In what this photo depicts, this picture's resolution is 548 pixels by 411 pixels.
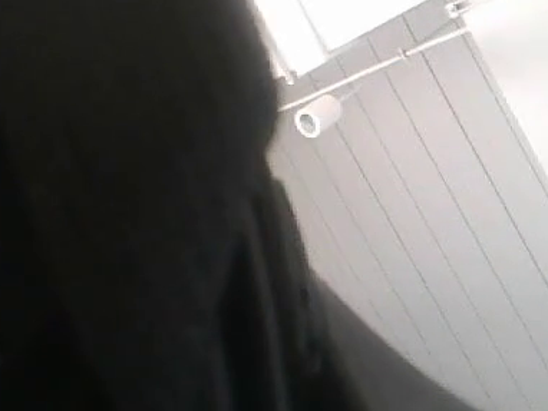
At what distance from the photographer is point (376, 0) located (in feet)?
9.29

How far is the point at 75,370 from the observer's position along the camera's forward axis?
0.08 meters

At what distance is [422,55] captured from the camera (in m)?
3.56

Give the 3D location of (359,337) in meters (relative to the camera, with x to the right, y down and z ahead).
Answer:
(0.011, 0.017, 0.095)

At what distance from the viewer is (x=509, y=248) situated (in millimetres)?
4050

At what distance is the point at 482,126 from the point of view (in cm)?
362.5

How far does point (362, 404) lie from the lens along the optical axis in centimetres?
7.7

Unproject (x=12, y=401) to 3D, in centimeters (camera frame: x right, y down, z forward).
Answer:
(-2.7, 2.0, 7.3)

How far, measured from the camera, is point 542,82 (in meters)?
2.75

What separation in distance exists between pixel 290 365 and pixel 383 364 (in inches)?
0.65

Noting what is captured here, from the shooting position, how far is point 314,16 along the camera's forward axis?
10.126 ft

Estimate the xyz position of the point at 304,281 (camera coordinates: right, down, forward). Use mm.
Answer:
(4, 11, 107)

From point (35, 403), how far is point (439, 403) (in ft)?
0.14

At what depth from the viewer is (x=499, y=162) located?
3707 mm
